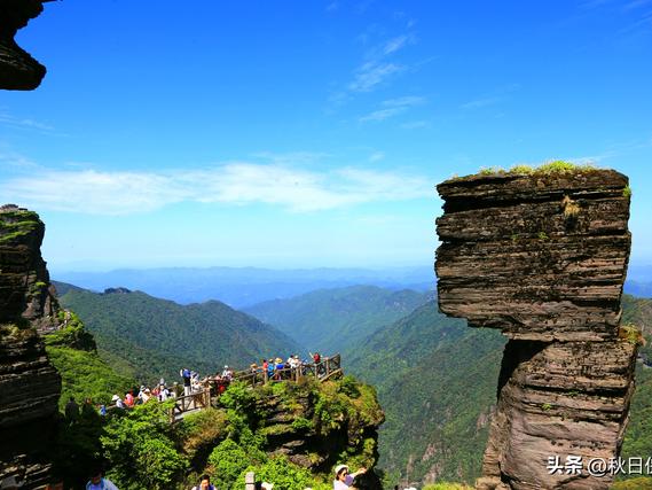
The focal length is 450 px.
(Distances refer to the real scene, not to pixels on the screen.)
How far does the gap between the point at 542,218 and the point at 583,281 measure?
5.05ft

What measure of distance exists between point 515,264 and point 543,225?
1.02 meters

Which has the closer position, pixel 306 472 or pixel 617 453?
pixel 617 453

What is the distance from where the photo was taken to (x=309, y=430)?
62.0 feet

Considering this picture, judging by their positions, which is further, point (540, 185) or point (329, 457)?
point (329, 457)

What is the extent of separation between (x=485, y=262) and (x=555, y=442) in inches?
162

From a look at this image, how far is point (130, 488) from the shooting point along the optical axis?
1355 centimetres

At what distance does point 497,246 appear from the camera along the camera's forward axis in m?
10.0

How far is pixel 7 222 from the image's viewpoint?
3350 centimetres

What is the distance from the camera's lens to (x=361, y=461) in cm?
2038

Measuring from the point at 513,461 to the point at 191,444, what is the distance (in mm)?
11093

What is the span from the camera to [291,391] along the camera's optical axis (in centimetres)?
1967

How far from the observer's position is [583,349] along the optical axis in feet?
31.3

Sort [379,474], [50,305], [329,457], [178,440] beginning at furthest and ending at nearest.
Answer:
[50,305], [379,474], [329,457], [178,440]

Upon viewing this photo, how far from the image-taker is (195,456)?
16.1m

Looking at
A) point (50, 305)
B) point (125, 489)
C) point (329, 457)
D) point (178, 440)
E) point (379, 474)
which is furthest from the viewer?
point (50, 305)

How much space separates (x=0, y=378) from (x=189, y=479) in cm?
777

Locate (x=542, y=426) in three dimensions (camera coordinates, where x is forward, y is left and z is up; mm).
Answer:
(9792, -4720, -3944)

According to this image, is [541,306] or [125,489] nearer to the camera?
[541,306]

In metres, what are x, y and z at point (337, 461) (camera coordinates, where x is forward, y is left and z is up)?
(20.09, -0.52, -9.64)

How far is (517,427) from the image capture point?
1015cm

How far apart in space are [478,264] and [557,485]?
4.99 meters

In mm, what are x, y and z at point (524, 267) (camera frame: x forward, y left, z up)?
(9804, -4325, -501)
